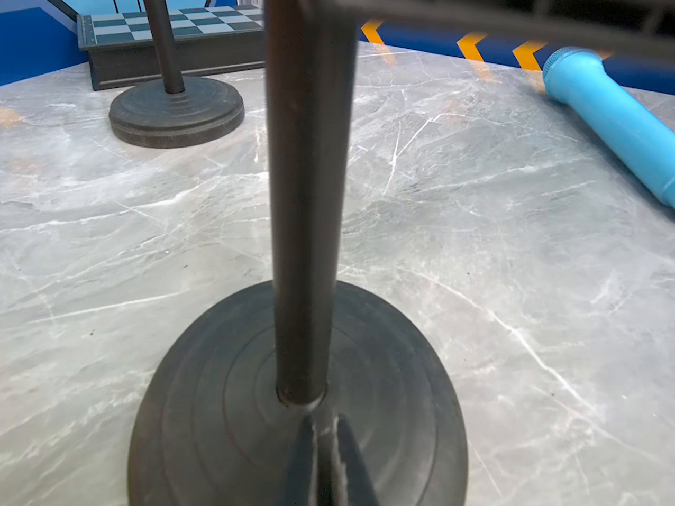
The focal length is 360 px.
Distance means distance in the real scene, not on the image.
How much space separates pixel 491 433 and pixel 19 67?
0.555 m

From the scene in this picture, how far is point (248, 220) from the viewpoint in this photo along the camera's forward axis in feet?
0.710

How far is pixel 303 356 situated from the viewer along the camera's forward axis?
103 mm

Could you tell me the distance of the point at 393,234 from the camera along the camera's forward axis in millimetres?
215

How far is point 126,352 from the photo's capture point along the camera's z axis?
0.152 m

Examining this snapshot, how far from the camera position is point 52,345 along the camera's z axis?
0.497 feet

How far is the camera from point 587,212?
242 millimetres

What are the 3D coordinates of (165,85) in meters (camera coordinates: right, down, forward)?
(-0.148, -0.135, 0.293)

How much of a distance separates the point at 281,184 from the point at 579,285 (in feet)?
0.622

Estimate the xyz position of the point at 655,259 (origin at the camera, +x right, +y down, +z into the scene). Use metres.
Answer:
(0.183, 0.003, 0.212)

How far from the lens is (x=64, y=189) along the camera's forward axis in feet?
0.754

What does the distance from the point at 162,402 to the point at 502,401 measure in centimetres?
12.9

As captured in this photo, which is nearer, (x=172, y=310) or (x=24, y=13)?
(x=172, y=310)

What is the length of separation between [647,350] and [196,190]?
25.9cm

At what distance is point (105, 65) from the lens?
1.135 ft

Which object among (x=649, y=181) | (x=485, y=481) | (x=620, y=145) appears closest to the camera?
(x=485, y=481)

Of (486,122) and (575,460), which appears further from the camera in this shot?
(486,122)

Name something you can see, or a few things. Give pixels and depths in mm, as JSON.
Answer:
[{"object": "chessboard", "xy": [209, 28], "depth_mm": 394}, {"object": "blue microphone", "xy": [637, 134], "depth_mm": 268}, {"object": "upright pole", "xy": [308, 184], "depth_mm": 66}]
